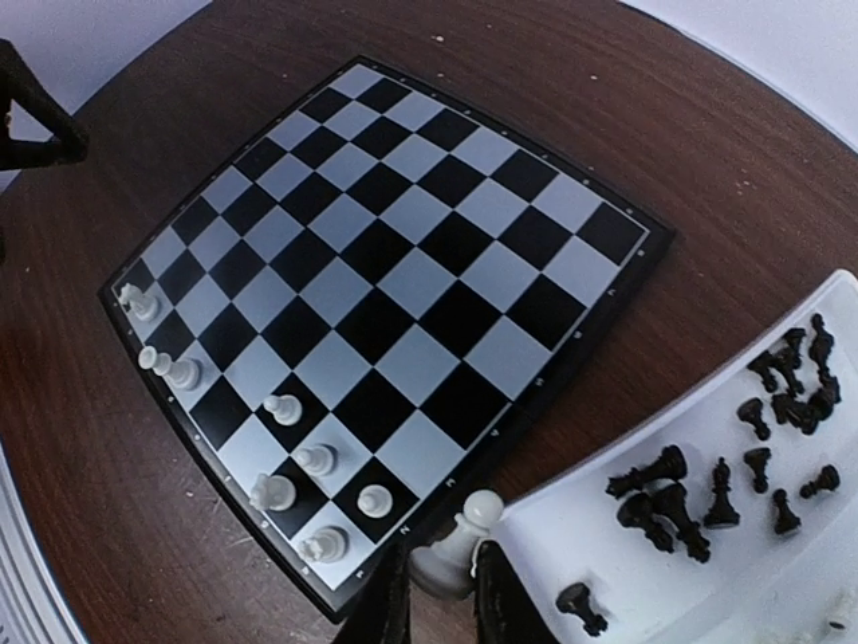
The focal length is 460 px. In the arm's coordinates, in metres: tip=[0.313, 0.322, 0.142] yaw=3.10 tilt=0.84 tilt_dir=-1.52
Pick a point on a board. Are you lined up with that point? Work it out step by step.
Board: at (394, 264)
Spot straight below the gripper: (443, 562)
Error right in the image ≈ -0.036 m
Error up in the image ≈ 0.142 m
Image right, in the arm's axes = (cos(yaw), sin(yaw)) = (cos(3.10), sin(3.10)) = (-0.999, 0.042)
Image up, in the arm's axes = (-sin(yaw), cos(yaw)) = (-0.042, -0.999)
Move = error right × image right + error up × image up = -0.036 × (-0.999, 0.042) + 0.142 × (-0.042, -0.999) = (0.030, -0.143) m
Goal = tip + move = (0.313, 0.322) + (0.030, -0.143) = (0.343, 0.179) m
Distance to move = √(0.030² + (-0.143)²) = 0.146 m
Lined up (within 0.02 m)? 0.146 ≥ 0.02, so no
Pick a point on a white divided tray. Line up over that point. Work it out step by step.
White divided tray: at (764, 582)
Spot straight below the gripper: (443, 562)
Error right in the image ≈ 0.160 m
Error up in the image ≈ -0.050 m
Image right, in the arm's axes = (cos(yaw), sin(yaw)) = (cos(3.10), sin(3.10)) = (-0.999, 0.042)
Image up, in the arm's axes = (-sin(yaw), cos(yaw)) = (-0.042, -0.999)
Move = error right × image right + error up × image up = 0.160 × (-0.999, 0.042) + (-0.050) × (-0.042, -0.999) = (-0.158, 0.057) m
Goal = tip + move = (0.313, 0.322) + (-0.158, 0.057) = (0.155, 0.379) m
Distance to move = √((-0.158)² + 0.057²) = 0.168 m
Lined up before moving (within 0.02 m)? 0.168 ≥ 0.02, so no
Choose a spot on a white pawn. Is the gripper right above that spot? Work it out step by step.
White pawn: at (182, 372)
Spot straight below the gripper: (443, 562)
Error right in the image ≈ -0.158 m
Error up in the image ≈ 0.082 m
Image right, in the arm's axes = (cos(yaw), sin(yaw)) = (cos(3.10), sin(3.10)) = (-0.999, 0.042)
Image up, in the arm's axes = (-sin(yaw), cos(yaw)) = (-0.042, -0.999)
Move = error right × image right + error up × image up = -0.158 × (-0.999, 0.042) + 0.082 × (-0.042, -0.999) = (0.154, -0.089) m
Goal = tip + move = (0.313, 0.322) + (0.154, -0.089) = (0.467, 0.233) m
Distance to move = √(0.154² + (-0.089)²) = 0.178 m
Lined up (within 0.02 m)? 0.178 ≥ 0.02, so no
